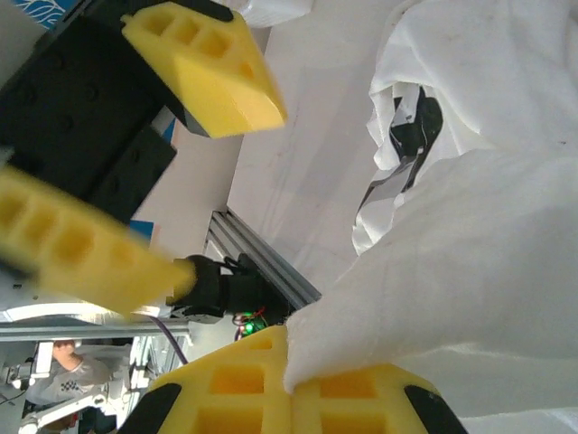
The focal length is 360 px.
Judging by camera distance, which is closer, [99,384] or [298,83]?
[298,83]

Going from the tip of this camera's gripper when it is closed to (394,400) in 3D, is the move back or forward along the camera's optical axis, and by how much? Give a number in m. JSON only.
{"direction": "back", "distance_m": 0.035}

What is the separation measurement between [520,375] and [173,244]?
2.512 ft

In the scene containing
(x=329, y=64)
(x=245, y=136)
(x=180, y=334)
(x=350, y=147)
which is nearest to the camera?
(x=350, y=147)

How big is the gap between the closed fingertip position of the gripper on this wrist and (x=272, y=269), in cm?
45.5

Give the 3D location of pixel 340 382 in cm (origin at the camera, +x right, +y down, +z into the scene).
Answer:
(1.0, 3.1, 6.7)

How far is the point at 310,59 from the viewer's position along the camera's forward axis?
1.762ft

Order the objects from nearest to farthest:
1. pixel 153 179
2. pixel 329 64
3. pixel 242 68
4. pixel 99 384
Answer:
pixel 242 68, pixel 153 179, pixel 329 64, pixel 99 384

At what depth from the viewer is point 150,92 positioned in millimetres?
157

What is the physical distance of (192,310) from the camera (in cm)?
47.2

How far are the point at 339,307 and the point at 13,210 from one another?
0.095 m

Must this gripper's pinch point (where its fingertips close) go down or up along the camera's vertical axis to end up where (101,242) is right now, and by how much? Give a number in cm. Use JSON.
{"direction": "up", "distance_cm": 2.7}

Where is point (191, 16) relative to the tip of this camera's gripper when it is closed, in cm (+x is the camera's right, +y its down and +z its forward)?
(-3.4, -10.1, 2.5)

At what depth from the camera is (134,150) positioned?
0.157 m

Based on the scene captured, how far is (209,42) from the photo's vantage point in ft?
0.384

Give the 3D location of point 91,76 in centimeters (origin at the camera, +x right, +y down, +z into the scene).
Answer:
(-7.6, -5.4, 13.6)

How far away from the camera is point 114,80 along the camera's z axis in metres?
0.143

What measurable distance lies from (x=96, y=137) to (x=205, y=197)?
66.1cm

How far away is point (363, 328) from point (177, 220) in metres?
0.763

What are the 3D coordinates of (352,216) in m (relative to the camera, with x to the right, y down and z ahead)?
(0.074, -0.001, 0.403)

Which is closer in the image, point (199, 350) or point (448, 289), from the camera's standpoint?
point (448, 289)

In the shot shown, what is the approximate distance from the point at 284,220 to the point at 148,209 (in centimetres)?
36.0

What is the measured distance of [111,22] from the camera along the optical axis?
0.412 ft

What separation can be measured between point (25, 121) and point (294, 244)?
1.300 ft

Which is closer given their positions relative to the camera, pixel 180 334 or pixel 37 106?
pixel 37 106

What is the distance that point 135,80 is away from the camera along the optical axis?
0.494ft

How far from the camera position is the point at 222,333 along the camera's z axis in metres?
0.677
